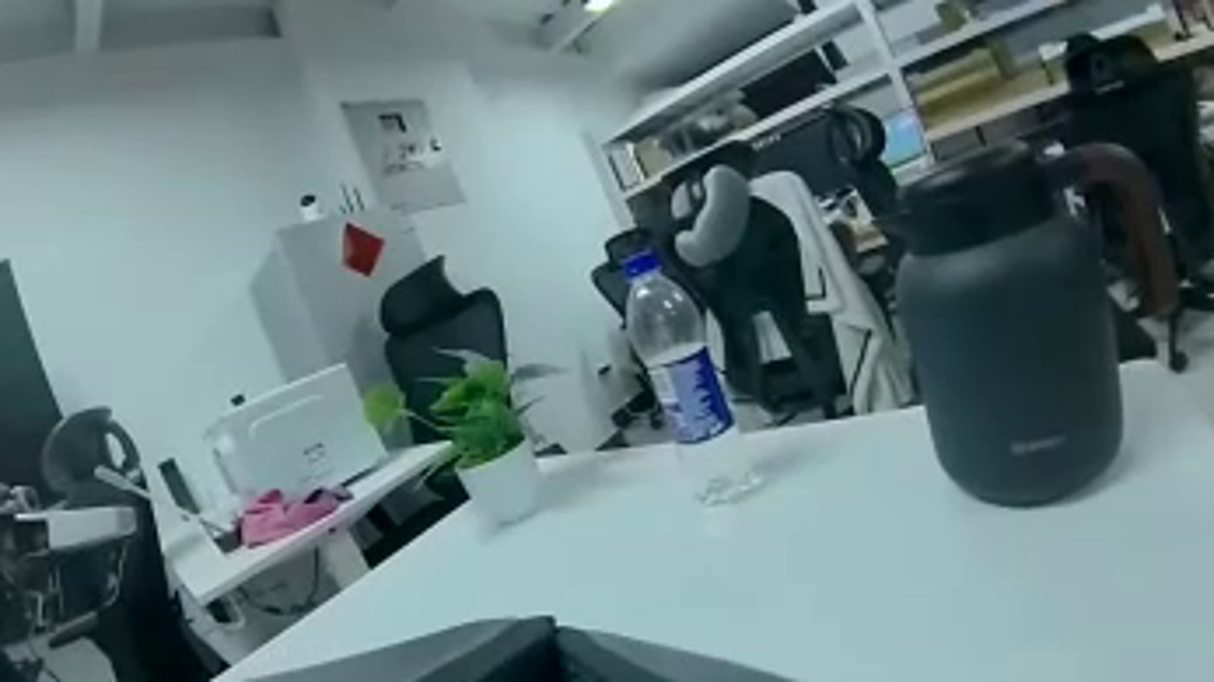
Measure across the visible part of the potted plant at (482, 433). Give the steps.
True size ≈ 17.7 cm
Edges: (481, 504), (485, 358)
Size in pixels = √((485 - 481)² + (504 - 358)²) = 146 px
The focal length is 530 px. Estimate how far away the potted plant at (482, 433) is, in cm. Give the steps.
Distance from the camera = focal length · true size / size in pixels = 530 · 17.7 / 146 = 64.3 cm
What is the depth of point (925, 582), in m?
0.266
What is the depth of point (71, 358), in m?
1.566
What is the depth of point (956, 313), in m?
0.281
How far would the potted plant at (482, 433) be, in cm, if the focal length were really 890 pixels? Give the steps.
Distance from the camera = focal length · true size / size in pixels = 890 · 17.7 / 146 = 107.9 cm
